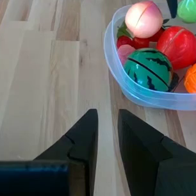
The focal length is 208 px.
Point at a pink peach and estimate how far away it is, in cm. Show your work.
Pixel: (143, 19)
Edge pixels: (126, 28), (160, 11)
Span in the image = sqrt((160 - 126)**2 + (28 - 11)**2) = 38 px
True span ~ 4.9 cm
Distance from the camera = focal length * true span / span in the image = 208 * 4.9 / 38 = 26.8 cm
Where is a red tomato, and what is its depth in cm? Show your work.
Pixel: (180, 45)
Edge pixels: (165, 29), (194, 63)
Span in the image = sqrt((194 - 165)**2 + (63 - 29)**2) = 45 px
True span ~ 5.6 cm
Distance from the camera = focal length * true span / span in the image = 208 * 5.6 / 45 = 25.9 cm
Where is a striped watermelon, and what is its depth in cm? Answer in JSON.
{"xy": [148, 68], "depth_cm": 23.8}
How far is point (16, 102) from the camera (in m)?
0.27
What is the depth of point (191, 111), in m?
0.27
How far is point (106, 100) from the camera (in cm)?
27.6
